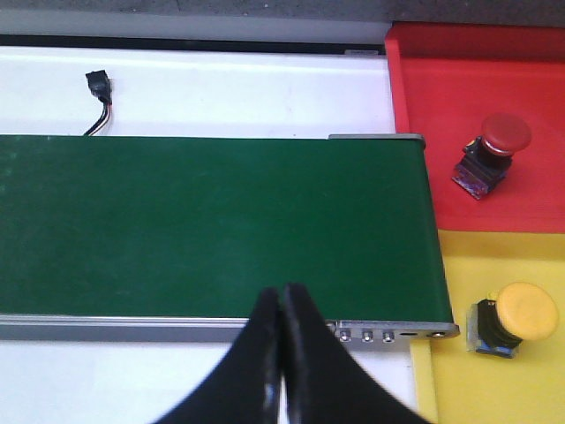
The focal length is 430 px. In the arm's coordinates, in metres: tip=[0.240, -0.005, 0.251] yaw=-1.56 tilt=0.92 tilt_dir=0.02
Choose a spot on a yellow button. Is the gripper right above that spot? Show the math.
Yellow button: pixel (526, 311)
Where the gripper would land: (297, 421)
Gap right in the image ≈ 0.148 m
Gap up in the image ≈ 0.052 m
Image right, in the arm's axes = (cos(yaw), sin(yaw)) = (cos(-1.56), sin(-1.56)) = (0.011, -1.000)
Image up, in the arm's axes = (-sin(yaw), cos(yaw)) = (1.000, 0.011)
Move = gap right * image right + gap up * image up = 0.148 * (0.011, -1.000) + 0.052 * (1.000, 0.011) = (0.054, -0.147) m
New position = tip + move = (0.240, -0.005) + (0.054, -0.147) = (0.294, -0.152) m
Distance to move = sqrt(0.054^2 + (-0.147)^2) = 0.157 m
Lined up (within 0.02 m)? 0.157 >= 0.02, so no
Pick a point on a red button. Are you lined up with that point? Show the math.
Red button: pixel (507, 134)
Where the gripper would land: (297, 421)
Gap right in the image ≈ 0.174 m
Gap up in the image ≈ 0.193 m
Image right, in the arm's axes = (cos(yaw), sin(yaw)) = (cos(-1.56), sin(-1.56)) = (0.011, -1.000)
Image up, in the arm's axes = (-sin(yaw), cos(yaw)) = (1.000, 0.011)
Move = gap right * image right + gap up * image up = 0.174 * (0.011, -1.000) + 0.193 * (1.000, 0.011) = (0.195, -0.172) m
New position = tip + move = (0.240, -0.005) + (0.195, -0.172) = (0.435, -0.177) m
Distance to move = sqrt(0.195^2 + (-0.172)^2) = 0.260 m
Lined up (within 0.02 m)? 0.260 >= 0.02, so no
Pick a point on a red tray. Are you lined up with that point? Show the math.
Red tray: pixel (455, 74)
Where the gripper would land: (297, 421)
Gap right in the image ≈ 0.188 m
Gap up in the image ≈ 0.340 m
Image right, in the arm's axes = (cos(yaw), sin(yaw)) = (cos(-1.56), sin(-1.56)) = (0.011, -1.000)
Image up, in the arm's axes = (-sin(yaw), cos(yaw)) = (1.000, 0.011)
Move = gap right * image right + gap up * image up = 0.188 * (0.011, -1.000) + 0.340 * (1.000, 0.011) = (0.342, -0.184) m
New position = tip + move = (0.240, -0.005) + (0.342, -0.184) = (0.582, -0.189) m
Distance to move = sqrt(0.342^2 + (-0.184)^2) = 0.388 m
Lined up (within 0.02 m)? 0.388 >= 0.02, so no
